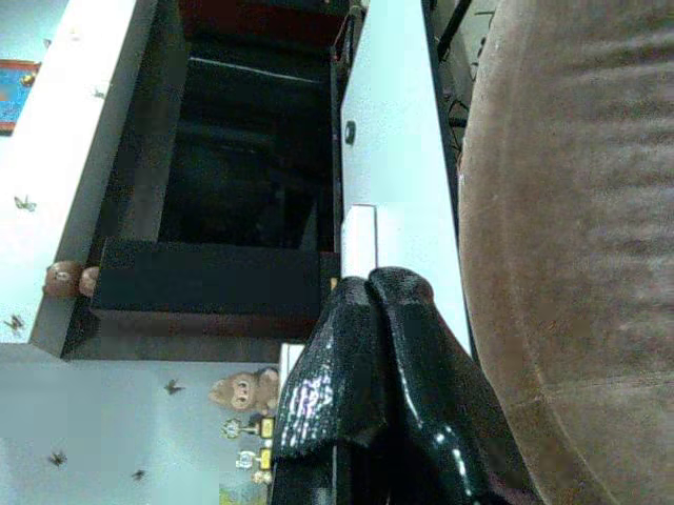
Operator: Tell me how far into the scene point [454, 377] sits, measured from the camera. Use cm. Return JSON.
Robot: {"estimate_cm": 6.2}
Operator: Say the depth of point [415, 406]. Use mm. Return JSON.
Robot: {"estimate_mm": 59}
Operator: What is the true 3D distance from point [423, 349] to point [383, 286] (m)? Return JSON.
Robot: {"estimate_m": 0.022}
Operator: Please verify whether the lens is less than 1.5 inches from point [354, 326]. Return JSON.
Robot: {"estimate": false}
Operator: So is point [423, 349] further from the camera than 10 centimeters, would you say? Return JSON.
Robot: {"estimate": false}
